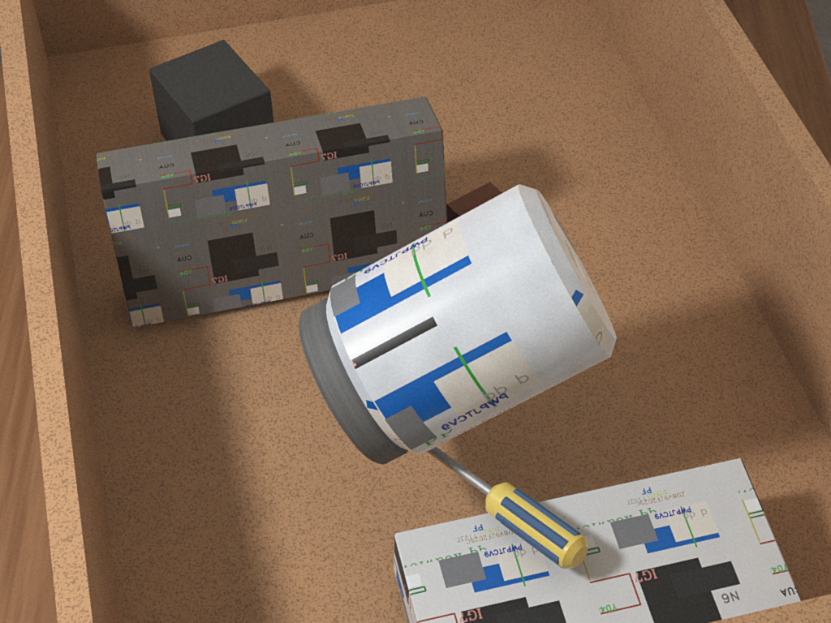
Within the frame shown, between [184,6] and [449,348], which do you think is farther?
[184,6]

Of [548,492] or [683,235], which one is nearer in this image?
[548,492]

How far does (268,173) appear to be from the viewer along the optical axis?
2.567 feet

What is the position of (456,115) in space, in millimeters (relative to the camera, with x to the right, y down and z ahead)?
(26, -126, 949)

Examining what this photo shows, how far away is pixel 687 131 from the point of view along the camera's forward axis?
2.925ft

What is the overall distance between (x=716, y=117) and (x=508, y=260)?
26.3cm

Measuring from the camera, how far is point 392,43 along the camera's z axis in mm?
999

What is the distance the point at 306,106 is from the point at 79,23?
16.5 centimetres

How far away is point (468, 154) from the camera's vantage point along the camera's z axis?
924mm

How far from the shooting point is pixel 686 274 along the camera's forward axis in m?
0.853

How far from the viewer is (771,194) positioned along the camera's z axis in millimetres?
787

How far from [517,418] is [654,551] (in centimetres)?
13.2

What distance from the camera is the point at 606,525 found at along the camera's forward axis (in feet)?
2.245

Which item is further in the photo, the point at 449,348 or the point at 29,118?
the point at 29,118

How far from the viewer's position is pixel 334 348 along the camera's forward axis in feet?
2.143

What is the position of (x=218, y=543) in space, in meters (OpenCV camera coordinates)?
(-0.098, 0.116, 0.735)

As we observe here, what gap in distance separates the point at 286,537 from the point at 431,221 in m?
0.201
